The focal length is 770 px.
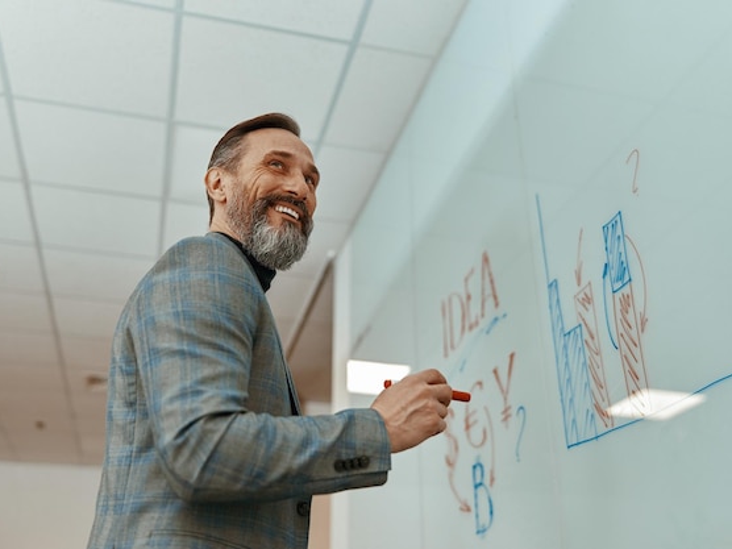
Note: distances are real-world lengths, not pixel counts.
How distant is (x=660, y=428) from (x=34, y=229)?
302 centimetres

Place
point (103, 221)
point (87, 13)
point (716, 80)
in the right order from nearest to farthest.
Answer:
point (716, 80), point (87, 13), point (103, 221)

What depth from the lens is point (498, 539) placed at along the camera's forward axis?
1605mm

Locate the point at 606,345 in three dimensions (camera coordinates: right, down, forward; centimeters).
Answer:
(40, 12, 128)

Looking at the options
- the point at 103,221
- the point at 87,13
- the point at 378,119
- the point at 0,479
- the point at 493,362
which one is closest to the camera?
the point at 493,362

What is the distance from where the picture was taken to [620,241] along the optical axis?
4.15 ft

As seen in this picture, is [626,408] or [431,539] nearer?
[626,408]

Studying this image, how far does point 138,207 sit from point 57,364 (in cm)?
207

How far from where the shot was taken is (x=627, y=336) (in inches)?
48.0

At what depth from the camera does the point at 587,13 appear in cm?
149

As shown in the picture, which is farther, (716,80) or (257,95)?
(257,95)

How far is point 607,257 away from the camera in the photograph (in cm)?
131

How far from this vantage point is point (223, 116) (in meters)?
2.76

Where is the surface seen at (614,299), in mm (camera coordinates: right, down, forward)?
(413, 42, 1270)

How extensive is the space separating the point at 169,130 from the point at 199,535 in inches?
87.0

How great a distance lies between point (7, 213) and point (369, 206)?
1.55 meters

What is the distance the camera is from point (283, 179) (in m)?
1.19

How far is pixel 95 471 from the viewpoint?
7.36 metres

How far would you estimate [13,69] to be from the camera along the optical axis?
2.53m

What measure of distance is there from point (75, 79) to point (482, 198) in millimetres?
1494

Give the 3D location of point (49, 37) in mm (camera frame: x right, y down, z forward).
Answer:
(-988, -740, 2408)

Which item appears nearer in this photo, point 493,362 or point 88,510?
point 493,362

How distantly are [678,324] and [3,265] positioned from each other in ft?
11.1
